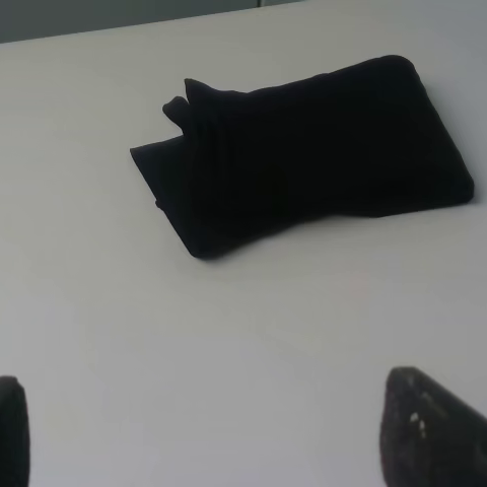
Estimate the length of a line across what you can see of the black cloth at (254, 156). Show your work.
Real span ≈ 26.0 cm
Edges: (145, 180), (438, 117)
Span in the image = √((438 - 145)² + (180 - 117)²) = 300 px
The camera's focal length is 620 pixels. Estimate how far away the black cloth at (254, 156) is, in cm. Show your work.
Distance = focal length × real span / span in the image = 620 × 26.0 / 300 = 53.7 cm
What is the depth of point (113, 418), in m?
0.398
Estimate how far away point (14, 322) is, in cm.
44.1
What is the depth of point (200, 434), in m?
0.392
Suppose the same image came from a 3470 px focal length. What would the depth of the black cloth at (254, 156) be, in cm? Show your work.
Distance = focal length × real span / span in the image = 3470 × 26.0 / 300 = 300.7 cm
